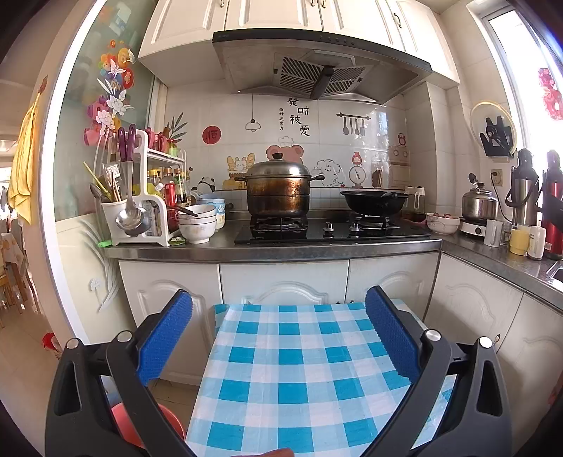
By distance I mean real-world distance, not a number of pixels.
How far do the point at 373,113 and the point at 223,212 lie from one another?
40.59 inches

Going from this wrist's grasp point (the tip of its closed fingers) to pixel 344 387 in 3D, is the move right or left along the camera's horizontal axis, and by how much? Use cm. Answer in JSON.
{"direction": "right", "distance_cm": 13.3}

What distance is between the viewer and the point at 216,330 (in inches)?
22.27

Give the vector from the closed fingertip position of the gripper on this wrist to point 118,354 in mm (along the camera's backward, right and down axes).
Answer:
(77, -60, 12)

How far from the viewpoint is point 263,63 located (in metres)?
0.725

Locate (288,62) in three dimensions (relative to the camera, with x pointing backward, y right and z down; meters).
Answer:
(-0.712, 0.043, -0.708)

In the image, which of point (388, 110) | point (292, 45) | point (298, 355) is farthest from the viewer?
point (388, 110)

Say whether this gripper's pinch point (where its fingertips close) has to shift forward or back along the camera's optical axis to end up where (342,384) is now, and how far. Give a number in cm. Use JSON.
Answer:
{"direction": "forward", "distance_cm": 21.2}

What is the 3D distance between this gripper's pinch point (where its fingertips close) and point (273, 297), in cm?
57.1

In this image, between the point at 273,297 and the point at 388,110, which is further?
the point at 388,110

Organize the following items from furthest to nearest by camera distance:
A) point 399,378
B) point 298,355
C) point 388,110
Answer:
point 388,110
point 298,355
point 399,378

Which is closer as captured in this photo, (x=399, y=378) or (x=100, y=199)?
(x=399, y=378)

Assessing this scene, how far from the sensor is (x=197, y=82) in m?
0.970

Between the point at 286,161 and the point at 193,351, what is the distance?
2.699ft

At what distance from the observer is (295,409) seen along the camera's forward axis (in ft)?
0.947

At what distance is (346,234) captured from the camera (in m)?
0.716

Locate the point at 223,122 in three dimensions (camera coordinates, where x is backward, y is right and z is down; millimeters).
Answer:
(-1037, -295, -577)

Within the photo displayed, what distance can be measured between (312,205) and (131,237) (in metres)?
0.888

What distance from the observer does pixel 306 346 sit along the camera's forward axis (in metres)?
0.473

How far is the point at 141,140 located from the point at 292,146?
29.83 inches

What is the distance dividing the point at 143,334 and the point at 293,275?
605 mm

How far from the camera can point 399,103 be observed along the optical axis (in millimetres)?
1043

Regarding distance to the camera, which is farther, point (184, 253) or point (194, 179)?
point (194, 179)

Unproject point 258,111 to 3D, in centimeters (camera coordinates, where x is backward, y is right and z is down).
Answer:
(-103.3, -10.7, -63.5)

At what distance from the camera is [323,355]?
0.437 m

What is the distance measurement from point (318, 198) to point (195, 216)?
734 millimetres

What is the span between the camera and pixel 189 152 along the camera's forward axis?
1.058 meters
